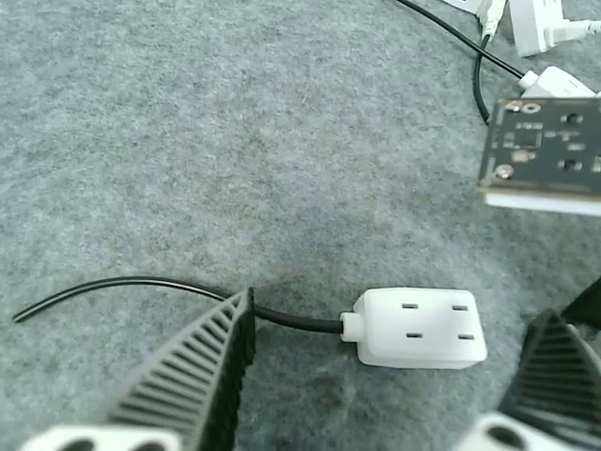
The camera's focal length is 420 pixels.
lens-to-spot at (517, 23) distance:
29.4 centimeters
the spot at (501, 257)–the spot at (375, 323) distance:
8.9 centimeters
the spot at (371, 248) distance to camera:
20.4 centimeters
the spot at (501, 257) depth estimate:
21.5 centimeters
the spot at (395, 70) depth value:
27.1 centimeters
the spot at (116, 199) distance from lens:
19.1 centimeters
